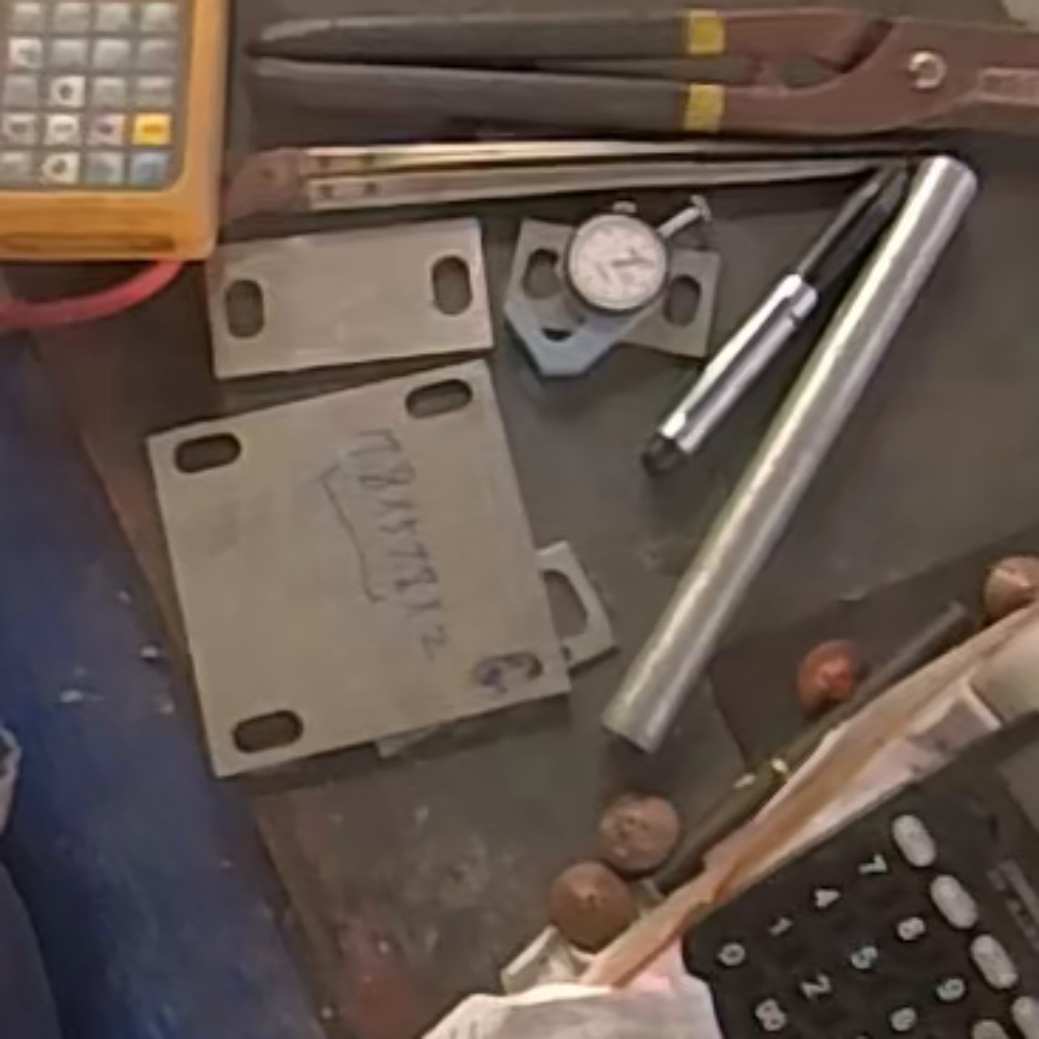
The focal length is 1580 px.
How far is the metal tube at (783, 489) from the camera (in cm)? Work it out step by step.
Opposite edges: (959, 162), (625, 740)
Actual size across the view ~ 23.3 cm
Size in pixels = sqrt((959 - 625)**2 + (740 - 162)**2) = 668 px
Distance from the camera = focal length * actual size / size in pixels = 1580 * 23.3 / 668 = 55.1 cm
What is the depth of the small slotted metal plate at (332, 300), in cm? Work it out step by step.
Opposite edges: (208, 314), (486, 281)
Actual size across the view ~ 10.1 cm
Size in pixels = sqrt((486 - 208)**2 + (314 - 281)**2) = 280 px
Distance from the camera = focal length * actual size / size in pixels = 1580 * 10.1 / 280 = 57.0 cm
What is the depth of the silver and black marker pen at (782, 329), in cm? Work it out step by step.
Opposite edges: (905, 167), (649, 470)
Actual size across the view ~ 14.1 cm
Size in pixels = sqrt((905 - 649)**2 + (470 - 167)**2) = 397 px
Distance from the camera = focal length * actual size / size in pixels = 1580 * 14.1 / 397 = 56.1 cm
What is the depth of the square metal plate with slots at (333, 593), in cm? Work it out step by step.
Opposite edges: (178, 610), (528, 522)
Actual size across the view ~ 12.5 cm
Size in pixels = sqrt((528 - 178)**2 + (610 - 522)**2) = 361 px
Distance from the camera = focal length * actual size / size in pixels = 1580 * 12.5 / 361 = 54.7 cm
